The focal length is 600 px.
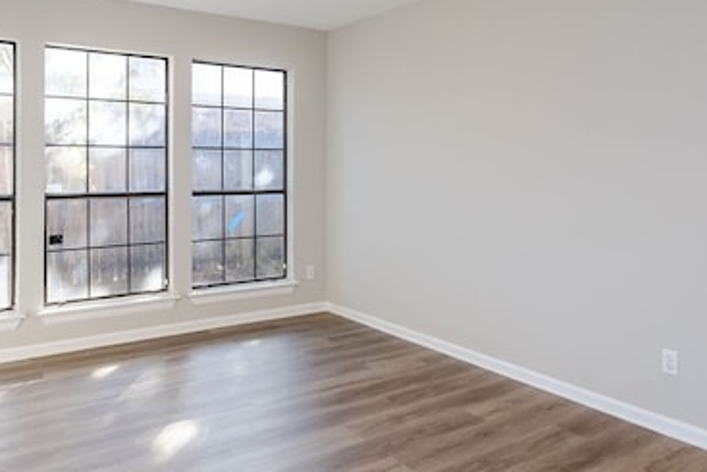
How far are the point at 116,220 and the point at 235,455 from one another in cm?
239

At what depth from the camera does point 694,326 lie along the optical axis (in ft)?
9.97

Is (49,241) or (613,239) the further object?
(49,241)

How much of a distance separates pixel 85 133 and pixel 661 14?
381 centimetres

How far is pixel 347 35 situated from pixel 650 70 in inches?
109

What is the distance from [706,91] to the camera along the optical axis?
2879 millimetres

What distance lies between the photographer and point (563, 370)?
3.67 m

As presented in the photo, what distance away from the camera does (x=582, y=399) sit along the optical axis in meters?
3.55

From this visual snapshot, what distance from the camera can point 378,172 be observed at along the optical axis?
16.3 ft

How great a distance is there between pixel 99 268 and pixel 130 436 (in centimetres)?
185

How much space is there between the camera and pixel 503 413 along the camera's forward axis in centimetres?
341

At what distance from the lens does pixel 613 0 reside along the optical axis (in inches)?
126

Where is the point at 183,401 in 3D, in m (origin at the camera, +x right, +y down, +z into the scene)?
(-0.96, 0.92, 3.45)

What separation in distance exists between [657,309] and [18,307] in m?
3.98

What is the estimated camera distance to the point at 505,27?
149 inches

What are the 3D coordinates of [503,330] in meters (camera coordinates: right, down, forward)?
(0.96, 0.59, 4.01)

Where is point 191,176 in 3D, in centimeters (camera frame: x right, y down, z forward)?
(-131, -49, 479)

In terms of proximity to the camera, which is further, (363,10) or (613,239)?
(363,10)

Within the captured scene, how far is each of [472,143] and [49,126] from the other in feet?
9.86

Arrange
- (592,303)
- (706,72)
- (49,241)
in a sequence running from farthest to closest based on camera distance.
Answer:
(49,241), (592,303), (706,72)

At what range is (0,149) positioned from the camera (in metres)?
4.04

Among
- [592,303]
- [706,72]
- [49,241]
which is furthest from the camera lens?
[49,241]

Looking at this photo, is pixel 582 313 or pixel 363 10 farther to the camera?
pixel 363 10
